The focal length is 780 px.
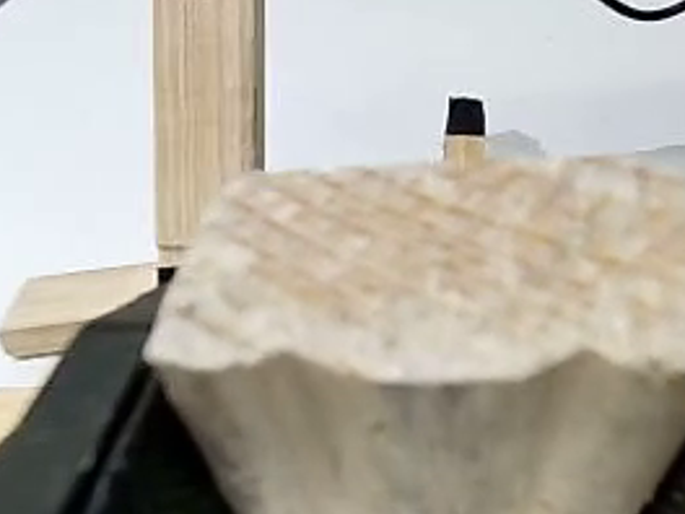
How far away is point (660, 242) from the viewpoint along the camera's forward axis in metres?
0.063

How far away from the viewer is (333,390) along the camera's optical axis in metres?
0.063

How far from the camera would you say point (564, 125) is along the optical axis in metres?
0.469

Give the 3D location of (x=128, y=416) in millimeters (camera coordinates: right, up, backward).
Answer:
(-17, -13, -69)

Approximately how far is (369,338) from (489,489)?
0.021 m

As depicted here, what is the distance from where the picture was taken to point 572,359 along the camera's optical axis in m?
0.058

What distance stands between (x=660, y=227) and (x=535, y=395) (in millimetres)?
18

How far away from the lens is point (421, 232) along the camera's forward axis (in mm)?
68

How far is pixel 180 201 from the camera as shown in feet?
0.942

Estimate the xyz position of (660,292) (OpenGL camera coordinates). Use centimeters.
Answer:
(2.5, -0.3, -5.9)

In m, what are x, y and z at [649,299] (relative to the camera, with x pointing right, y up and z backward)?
(0.024, -0.003, -0.059)

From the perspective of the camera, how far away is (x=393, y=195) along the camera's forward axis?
7.1cm

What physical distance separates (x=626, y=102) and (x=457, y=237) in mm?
453

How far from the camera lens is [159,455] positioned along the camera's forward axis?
70 mm

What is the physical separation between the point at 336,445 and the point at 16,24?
767mm

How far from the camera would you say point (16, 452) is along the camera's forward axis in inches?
2.62
